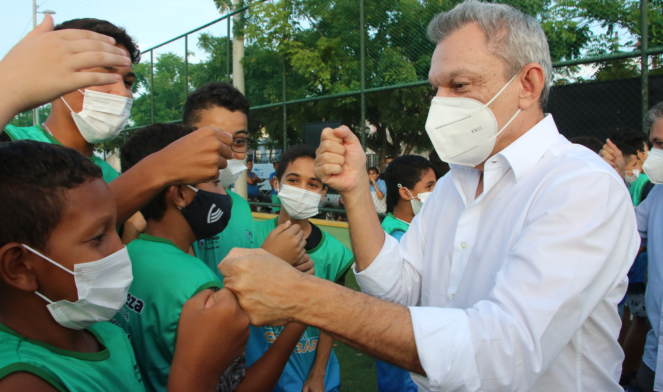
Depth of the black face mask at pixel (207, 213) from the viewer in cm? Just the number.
96.2
